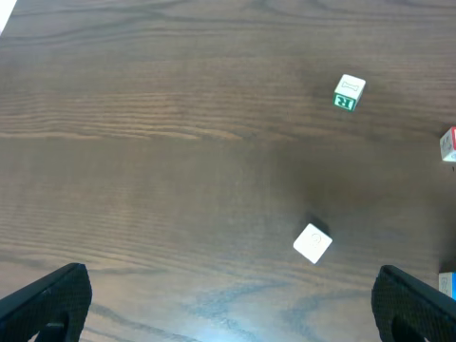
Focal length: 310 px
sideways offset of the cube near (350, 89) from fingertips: 6.0 inches right
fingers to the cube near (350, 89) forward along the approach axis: 12.6 inches
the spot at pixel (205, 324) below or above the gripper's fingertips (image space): below
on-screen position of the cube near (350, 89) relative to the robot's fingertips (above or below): above
